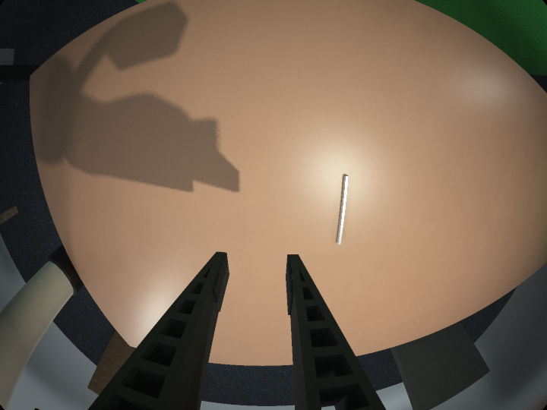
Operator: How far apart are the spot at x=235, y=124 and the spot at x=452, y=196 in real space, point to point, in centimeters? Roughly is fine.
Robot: 26 cm
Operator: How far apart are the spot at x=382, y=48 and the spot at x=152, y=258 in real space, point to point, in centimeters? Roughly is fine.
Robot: 33 cm
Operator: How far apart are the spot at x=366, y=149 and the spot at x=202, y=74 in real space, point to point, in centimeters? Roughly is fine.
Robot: 16 cm
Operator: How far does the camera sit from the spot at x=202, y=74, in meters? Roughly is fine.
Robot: 0.15 m
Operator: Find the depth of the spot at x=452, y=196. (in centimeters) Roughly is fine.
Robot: 19 cm
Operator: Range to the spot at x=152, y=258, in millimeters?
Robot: 220 mm
